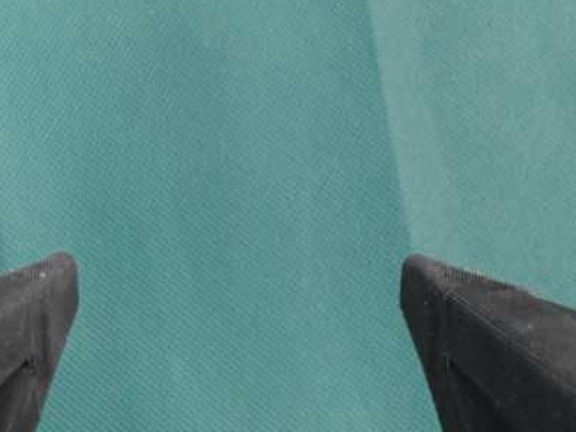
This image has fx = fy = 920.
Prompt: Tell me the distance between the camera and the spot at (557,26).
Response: 247 millimeters

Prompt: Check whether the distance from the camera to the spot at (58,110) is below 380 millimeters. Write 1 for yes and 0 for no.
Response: 1

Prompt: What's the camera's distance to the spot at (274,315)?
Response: 234 millimeters

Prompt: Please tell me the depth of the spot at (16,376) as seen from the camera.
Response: 139 millimeters

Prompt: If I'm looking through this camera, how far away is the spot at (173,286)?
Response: 234 millimeters

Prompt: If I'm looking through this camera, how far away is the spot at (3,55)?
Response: 240 millimeters

